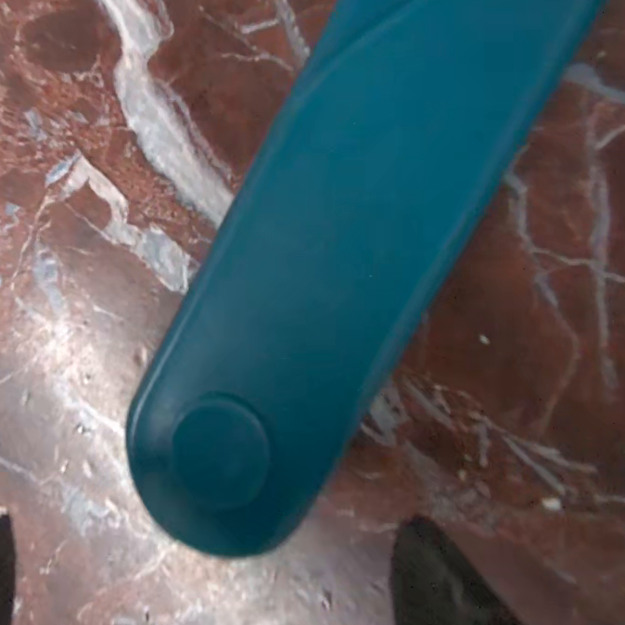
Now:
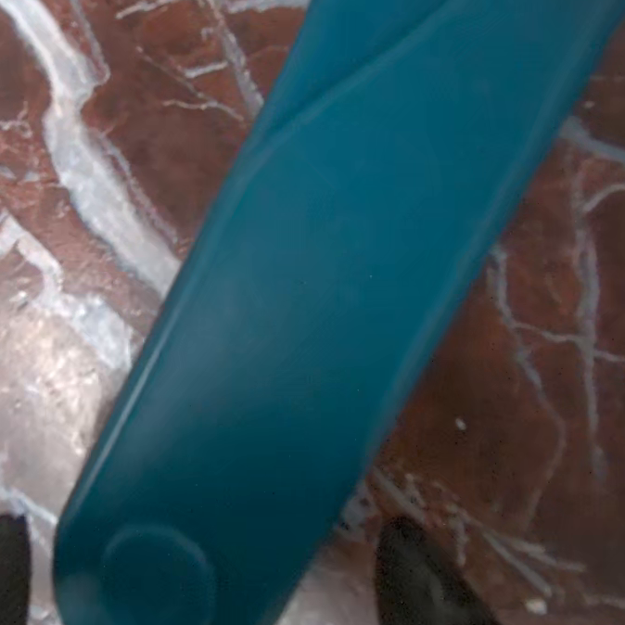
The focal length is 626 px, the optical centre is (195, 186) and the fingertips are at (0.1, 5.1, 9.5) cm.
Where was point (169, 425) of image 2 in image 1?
[230, 315]
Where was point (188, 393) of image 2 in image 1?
[247, 288]
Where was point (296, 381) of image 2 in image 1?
[339, 277]
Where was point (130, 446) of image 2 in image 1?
[195, 334]
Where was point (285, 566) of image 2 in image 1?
[329, 433]
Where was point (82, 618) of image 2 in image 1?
[155, 485]
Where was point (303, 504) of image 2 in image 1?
[346, 378]
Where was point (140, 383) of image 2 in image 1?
[205, 280]
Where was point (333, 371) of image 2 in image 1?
[371, 268]
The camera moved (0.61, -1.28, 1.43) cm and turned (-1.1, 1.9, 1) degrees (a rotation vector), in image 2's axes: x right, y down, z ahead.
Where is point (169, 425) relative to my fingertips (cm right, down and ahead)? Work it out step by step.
Match in image 1: (230, 315)
Lens distortion: small
Without the rotation = (230, 315) rotated by (1.1, -1.9, -1) degrees = (211, 302)
Shift in y = 302 - 425 = -123 px
Pixels from centre = 302 - 186 = 116 px
Depth = (focal length · move down - pixels from centre · move ahead) / shift = (626 · (-1.28) - 116 · 1.43) / (-123) = (-801.28 - 165.88) / (-123) = -967.16 / (-123) = 7.9 cm
Right of the camera ≈ -0.3 cm
Down from the camera ≈ 2.8 cm
Offset = (right, down, depth) - fingertips = (-0.3, 2.8, 7.9) - (0.1, 5.1, 9.5) = (-0.4, -2.3, -1.6) cm
Between the fingers? no
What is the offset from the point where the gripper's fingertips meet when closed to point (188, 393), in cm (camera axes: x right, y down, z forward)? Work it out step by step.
Match in image 1: (247, 288)
Lens distortion: small
Without the rotation = (247, 288) rotated by (1.1, -1.9, -1) degrees = (228, 275)
Shift in y = 275 - 393 = -118 px
Pixels from centre = 275 - 186 = 89 px
Depth = (focal length · move down - pixels from centre · move ahead) / shift = (626 · (-1.28) - 89 · 1.43) / (-118) = (-801.28 - 127.27) / (-118) = -928.55 / (-118) = 7.9 cm
Right of the camera ≈ -0.1 cm
Down from the camera ≈ 2.4 cm
Offset = (right, down, depth) - fingertips = (-0.1, 2.4, 7.9) - (0.1, 5.1, 9.5) = (-0.2, -2.7, -1.6) cm
Between the fingers? no
